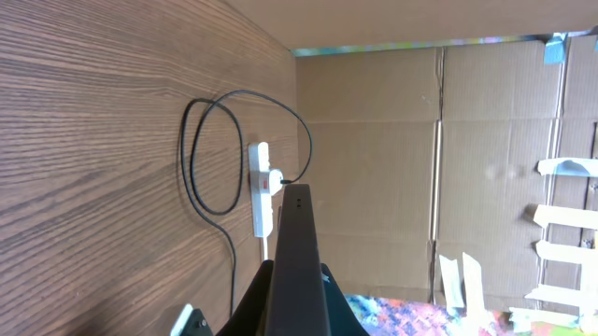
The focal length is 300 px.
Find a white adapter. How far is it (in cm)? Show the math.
Location: (264, 177)
Edges: (264, 142), (269, 234)
Apparent size = √((269 - 264)² + (234 - 142)²) = 92 px
Physical size ≈ 20.7 cm
Distance = focal length × physical size / apparent size = 300 × 20.7 / 92 = 67.5 cm
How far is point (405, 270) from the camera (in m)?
1.00
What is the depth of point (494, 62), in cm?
83.5
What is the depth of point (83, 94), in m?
0.28
